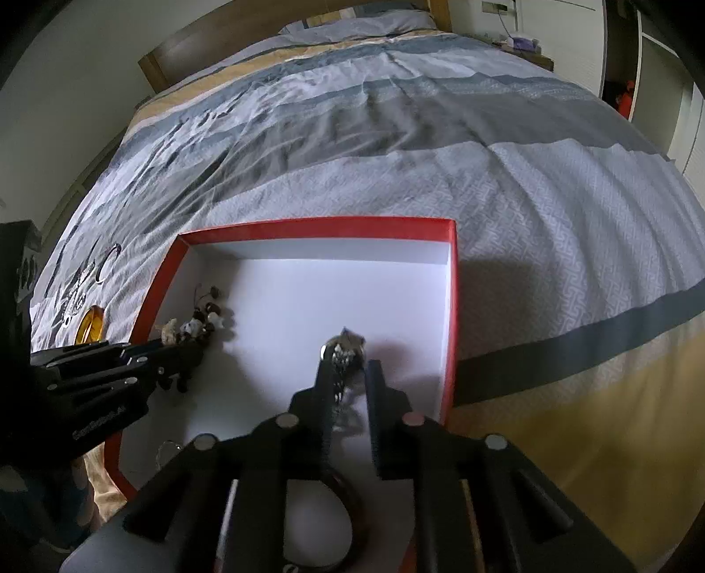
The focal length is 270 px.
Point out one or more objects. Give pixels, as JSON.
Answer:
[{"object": "silver chain", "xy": [344, 348]}]

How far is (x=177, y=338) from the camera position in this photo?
157 mm

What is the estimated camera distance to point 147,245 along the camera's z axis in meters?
0.26

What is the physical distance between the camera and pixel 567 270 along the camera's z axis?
0.13 metres

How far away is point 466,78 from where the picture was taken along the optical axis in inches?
12.70

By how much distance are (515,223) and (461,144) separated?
0.10 meters

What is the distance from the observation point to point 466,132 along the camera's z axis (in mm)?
220

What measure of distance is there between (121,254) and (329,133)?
0.31 metres

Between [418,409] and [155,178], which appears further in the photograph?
[155,178]

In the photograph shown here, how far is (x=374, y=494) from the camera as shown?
10.2 centimetres

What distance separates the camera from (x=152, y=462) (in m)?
0.13

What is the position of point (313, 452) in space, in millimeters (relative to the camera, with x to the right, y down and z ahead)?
(-11, 48, 67)

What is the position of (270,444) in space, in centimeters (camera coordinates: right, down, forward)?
(-2.3, 4.4, 6.4)

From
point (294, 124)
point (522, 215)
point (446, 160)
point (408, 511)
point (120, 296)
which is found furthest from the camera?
point (294, 124)

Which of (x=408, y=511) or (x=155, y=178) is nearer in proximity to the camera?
(x=408, y=511)

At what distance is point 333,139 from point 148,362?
0.859 feet

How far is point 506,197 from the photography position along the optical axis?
0.547ft

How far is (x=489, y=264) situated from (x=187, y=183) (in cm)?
37.6
